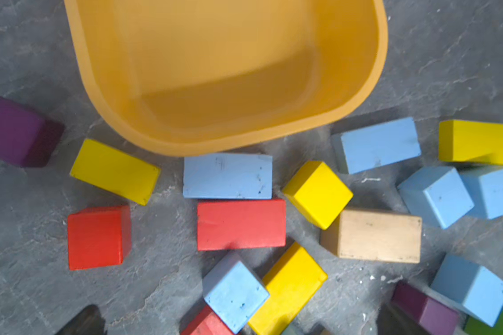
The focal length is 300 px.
The length of the blue block near 383,144 is about 6.3cm.
The distance between the lens and the light-blue cube near 467,283 is 21.2cm.
The distance between the camera and the blue block near 383,144 comes out to 21.9cm.
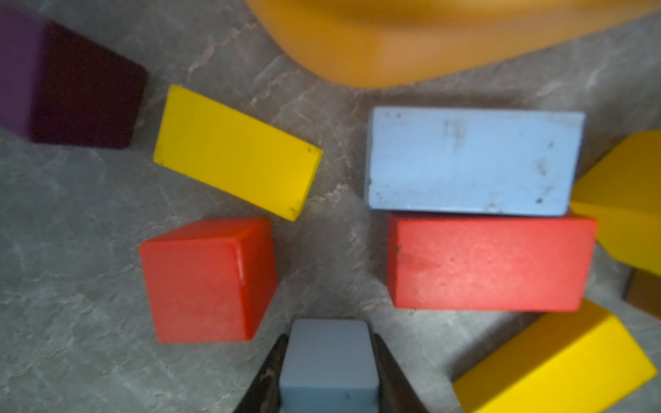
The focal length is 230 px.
The distance between the lens and the red cube near 462,261 is 7.4cm.
The distance between the camera and the blue block near 473,161 comes out to 6.8cm.
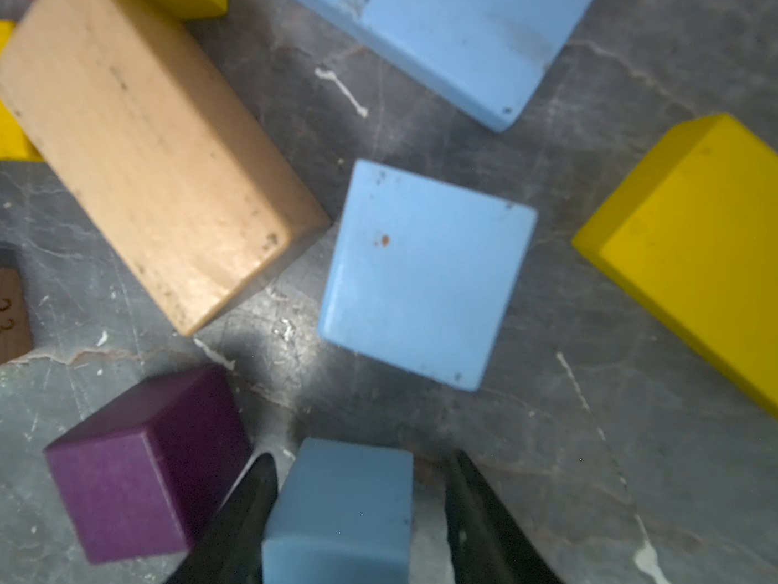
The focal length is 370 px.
The distance between the lens and the blue block near 340,521 is 7.6cm.
The distance between the camera and the blue cube near 432,244 comes out to 6.0cm.
